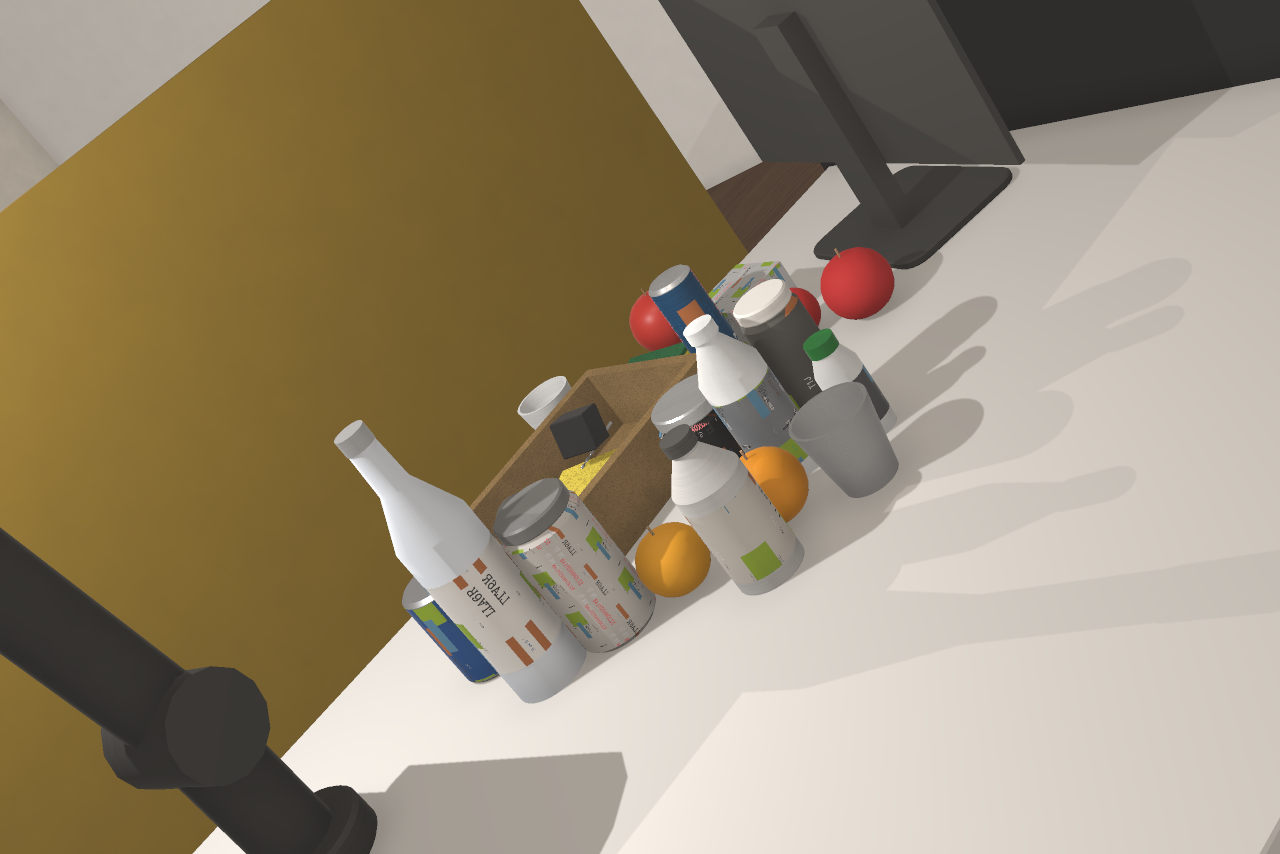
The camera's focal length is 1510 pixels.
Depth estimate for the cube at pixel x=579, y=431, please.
Its depth is about 1.6m.

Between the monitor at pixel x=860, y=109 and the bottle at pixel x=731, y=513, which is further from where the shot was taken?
My answer is the monitor.

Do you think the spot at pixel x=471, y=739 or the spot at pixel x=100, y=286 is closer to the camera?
The spot at pixel x=471, y=739 is in front.

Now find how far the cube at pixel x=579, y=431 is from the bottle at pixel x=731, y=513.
About 0.4m.

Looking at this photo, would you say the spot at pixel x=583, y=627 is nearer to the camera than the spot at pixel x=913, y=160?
yes

